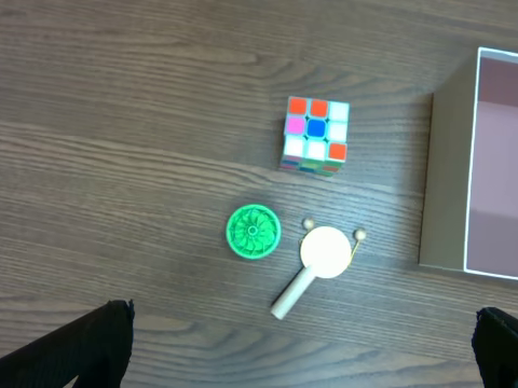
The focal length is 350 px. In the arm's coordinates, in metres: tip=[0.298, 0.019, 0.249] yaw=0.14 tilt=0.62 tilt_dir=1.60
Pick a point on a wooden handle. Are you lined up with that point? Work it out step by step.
Wooden handle: at (298, 286)
Where the gripper would land if lowered straight down: (283, 270)
Offset right in the picture ≈ 0.014 m
Offset up in the picture ≈ -0.014 m
Picture right, in the arm's axes = (cos(yaw), sin(yaw)) = (cos(0.14), sin(0.14)) = (0.990, 0.140)
Picture up, in the arm's axes = (-sin(yaw), cos(yaw)) = (-0.140, 0.990)
Move = offset right * picture right + offset up * picture up = 0.014 * (0.990, 0.140) + (-0.014) * (-0.140, 0.990) = (0.016, -0.012) m
New position = tip + move = (0.298, 0.019) + (0.016, -0.012) = (0.314, 0.007) m
Distance to move = sqrt(0.016^2 + (-0.012)^2) = 0.02000 m
Lined up (within 0.02 m)? 0.02000 >= 0.02, so no
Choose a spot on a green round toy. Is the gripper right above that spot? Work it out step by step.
Green round toy: at (253, 231)
Where the gripper would land if lowered straight down: (283, 270)
Offset right in the picture ≈ -0.029 m
Offset up in the picture ≈ 0.036 m
Picture right, in the arm's axes = (cos(yaw), sin(yaw)) = (cos(0.14), sin(0.14)) = (0.990, 0.140)
Picture up, in the arm's axes = (-sin(yaw), cos(yaw)) = (-0.140, 0.990)
Move = offset right * picture right + offset up * picture up = -0.029 * (0.990, 0.140) + 0.036 * (-0.140, 0.990) = (-0.034, 0.032) m
New position = tip + move = (0.298, 0.019) + (-0.034, 0.032) = (0.264, 0.051) m
Distance to move = sqrt((-0.034)^2 + 0.032^2) = 0.047 m
Lined up (within 0.02 m)? 0.047 >= 0.02, so no
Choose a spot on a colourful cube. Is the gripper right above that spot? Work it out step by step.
Colourful cube: at (315, 149)
Where the gripper would land if lowered straight down: (283, 270)
Offset right in the picture ≈ 0.025 m
Offset up in the picture ≈ 0.108 m
Picture right, in the arm's axes = (cos(yaw), sin(yaw)) = (cos(0.14), sin(0.14)) = (0.990, 0.140)
Picture up, in the arm's axes = (-sin(yaw), cos(yaw)) = (-0.140, 0.990)
Move = offset right * picture right + offset up * picture up = 0.025 * (0.990, 0.140) + 0.108 * (-0.140, 0.990) = (0.010, 0.110) m
New position = tip + move = (0.298, 0.019) + (0.010, 0.110) = (0.308, 0.129) m
Distance to move = sqrt(0.010^2 + 0.110^2) = 0.110 m
Lined up (within 0.02 m)? 0.110 >= 0.02, so no
